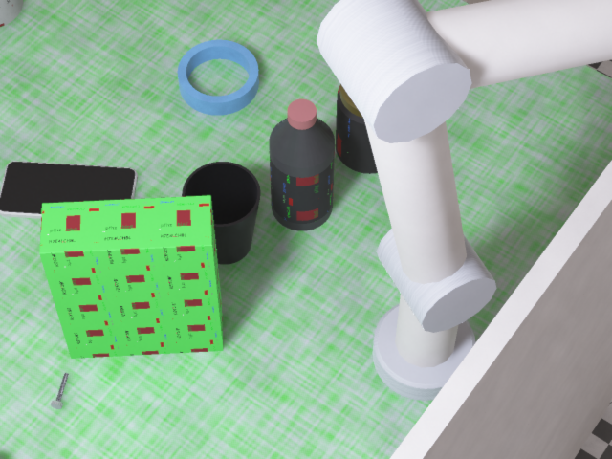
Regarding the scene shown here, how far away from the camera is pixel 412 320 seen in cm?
137.2

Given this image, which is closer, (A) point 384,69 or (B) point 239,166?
(A) point 384,69

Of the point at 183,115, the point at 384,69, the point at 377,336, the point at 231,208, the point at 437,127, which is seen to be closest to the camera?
the point at 384,69

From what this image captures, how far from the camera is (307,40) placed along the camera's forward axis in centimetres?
172.2

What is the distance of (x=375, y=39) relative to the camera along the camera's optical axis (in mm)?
992

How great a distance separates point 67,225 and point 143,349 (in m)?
0.209

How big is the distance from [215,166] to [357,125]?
0.163m

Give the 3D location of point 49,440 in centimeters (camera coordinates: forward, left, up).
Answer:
(143.6, 26.3, -21.6)

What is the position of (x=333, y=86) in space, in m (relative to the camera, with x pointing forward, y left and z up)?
(1.684, -0.033, 0.171)

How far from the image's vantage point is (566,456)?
2109mm

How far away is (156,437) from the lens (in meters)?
1.438

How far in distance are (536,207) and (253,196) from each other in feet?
1.078

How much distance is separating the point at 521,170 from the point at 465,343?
260 mm

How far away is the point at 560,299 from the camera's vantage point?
1244 mm

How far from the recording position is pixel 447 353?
4.692 ft

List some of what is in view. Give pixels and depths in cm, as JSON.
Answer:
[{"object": "bottle", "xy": [301, 168], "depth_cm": 147.1}, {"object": "cup", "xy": [228, 206], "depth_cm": 155.6}]

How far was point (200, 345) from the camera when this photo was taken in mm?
1478
